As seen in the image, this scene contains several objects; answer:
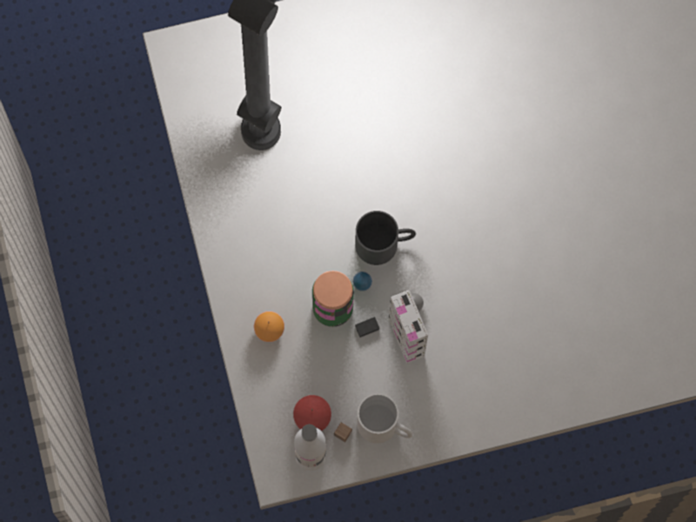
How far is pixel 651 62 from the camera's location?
14.760 feet

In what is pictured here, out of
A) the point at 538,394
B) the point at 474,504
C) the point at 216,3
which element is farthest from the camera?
the point at 216,3

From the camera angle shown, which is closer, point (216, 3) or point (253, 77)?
point (253, 77)

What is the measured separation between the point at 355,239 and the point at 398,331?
0.713 ft

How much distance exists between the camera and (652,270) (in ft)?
14.340

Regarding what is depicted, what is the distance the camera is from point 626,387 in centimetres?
430.1

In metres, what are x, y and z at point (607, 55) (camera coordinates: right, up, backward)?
(0.544, 0.431, -4.503)

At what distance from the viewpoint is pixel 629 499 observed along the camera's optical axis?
4.002 meters

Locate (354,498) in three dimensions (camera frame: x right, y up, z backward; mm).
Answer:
(15, -545, -4925)

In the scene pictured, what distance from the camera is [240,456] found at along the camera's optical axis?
16.244 ft

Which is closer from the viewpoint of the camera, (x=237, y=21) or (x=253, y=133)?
(x=237, y=21)

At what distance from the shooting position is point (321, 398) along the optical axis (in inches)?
166.88

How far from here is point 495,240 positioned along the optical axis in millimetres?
4387

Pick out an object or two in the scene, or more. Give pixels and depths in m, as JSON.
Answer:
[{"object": "bottle", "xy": [310, 448], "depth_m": 4.091}, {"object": "mug", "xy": [379, 419], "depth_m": 4.276}]

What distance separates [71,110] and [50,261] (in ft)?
1.288

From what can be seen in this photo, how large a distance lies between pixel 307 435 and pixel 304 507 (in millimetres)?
915

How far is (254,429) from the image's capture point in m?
4.273

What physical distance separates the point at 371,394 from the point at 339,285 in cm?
22.1
